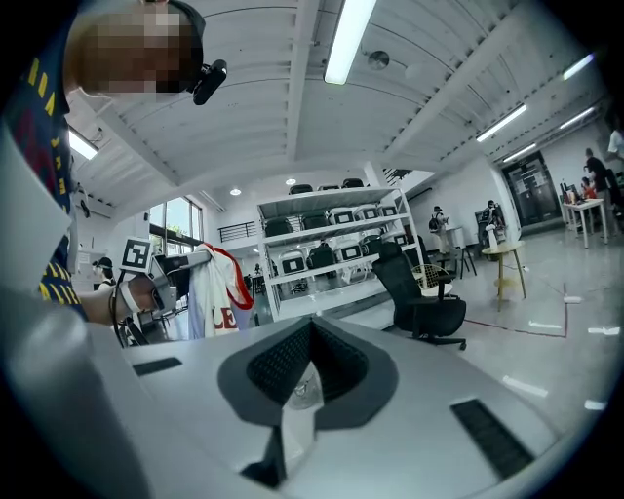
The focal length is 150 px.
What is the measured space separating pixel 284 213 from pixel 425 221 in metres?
4.480

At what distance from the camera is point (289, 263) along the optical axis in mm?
1581

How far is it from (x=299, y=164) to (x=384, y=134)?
162.7cm

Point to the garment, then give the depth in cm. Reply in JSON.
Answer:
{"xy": [216, 287], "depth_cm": 29.2}

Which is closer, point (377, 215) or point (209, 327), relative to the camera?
point (209, 327)

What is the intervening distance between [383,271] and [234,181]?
248.6cm

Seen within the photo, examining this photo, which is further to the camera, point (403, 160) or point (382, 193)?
point (403, 160)

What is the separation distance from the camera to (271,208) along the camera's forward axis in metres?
1.642

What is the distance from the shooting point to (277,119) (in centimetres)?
155.8

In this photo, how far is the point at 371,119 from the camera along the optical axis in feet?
5.811

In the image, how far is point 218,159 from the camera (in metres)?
1.863

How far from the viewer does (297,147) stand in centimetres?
210.7

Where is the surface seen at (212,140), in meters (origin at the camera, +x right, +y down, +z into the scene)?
(-1.387, -1.467, 1.529)

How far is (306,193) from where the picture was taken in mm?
1543

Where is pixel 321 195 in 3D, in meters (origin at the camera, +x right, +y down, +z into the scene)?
(0.092, -0.577, 1.583)

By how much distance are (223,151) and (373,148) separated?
2.632 metres

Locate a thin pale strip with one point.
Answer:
[298, 410]

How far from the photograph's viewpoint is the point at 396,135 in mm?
2118

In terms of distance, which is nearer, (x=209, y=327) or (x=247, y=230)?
(x=209, y=327)
